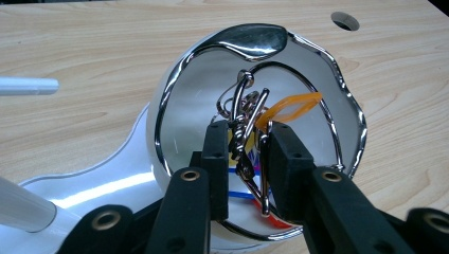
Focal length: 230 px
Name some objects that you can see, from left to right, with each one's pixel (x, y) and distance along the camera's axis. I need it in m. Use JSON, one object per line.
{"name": "white plastic rod", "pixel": [9, 86], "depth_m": 0.085}
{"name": "white plastic rod", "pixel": [21, 209], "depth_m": 0.129}
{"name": "orange rubber band", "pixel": [307, 102], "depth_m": 0.140}

